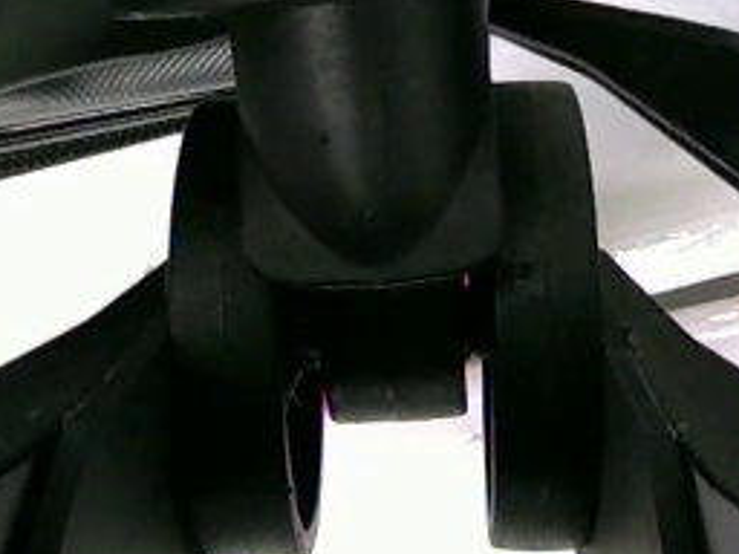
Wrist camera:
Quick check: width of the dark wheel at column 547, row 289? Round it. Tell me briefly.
The estimated width of the dark wheel at column 547, row 289 is 1 cm.
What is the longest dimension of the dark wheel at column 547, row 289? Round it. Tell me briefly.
The estimated length of the dark wheel at column 547, row 289 is 5 cm.
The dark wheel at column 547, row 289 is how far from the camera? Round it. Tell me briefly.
The dark wheel at column 547, row 289 is at a depth of 11 cm.
